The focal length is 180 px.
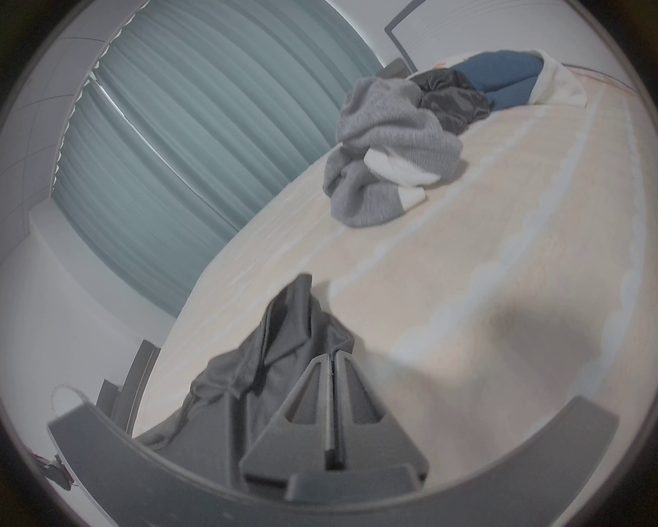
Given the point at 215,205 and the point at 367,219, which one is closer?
the point at 367,219

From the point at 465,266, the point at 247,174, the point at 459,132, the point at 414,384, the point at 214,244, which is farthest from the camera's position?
the point at 214,244

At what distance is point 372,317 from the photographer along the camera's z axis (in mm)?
116

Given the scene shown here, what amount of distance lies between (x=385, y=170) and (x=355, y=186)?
4.1 cm

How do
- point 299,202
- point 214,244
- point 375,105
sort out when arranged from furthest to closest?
point 214,244 → point 299,202 → point 375,105

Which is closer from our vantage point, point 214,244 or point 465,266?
point 465,266

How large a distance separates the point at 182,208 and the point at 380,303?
174.7cm

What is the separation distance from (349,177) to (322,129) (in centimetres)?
123.1

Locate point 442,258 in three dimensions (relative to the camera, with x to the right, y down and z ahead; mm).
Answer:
(77, -4, 108)

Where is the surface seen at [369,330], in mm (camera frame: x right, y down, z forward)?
(27, 44, 110)

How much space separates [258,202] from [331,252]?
1349 millimetres

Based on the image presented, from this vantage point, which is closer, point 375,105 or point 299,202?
point 375,105

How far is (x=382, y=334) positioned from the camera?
103 millimetres

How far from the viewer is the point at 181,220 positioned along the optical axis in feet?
4.124

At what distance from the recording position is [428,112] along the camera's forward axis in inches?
4.88

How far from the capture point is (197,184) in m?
1.128

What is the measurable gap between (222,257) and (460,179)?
93.6cm

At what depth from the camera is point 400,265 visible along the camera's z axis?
5.03 inches

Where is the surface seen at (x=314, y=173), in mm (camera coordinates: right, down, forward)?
(-52, -344, 631)

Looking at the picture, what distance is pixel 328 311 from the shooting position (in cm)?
14.4

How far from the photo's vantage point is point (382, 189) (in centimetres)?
18.6

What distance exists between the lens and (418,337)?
0.288 feet

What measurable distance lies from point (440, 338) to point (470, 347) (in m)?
0.016
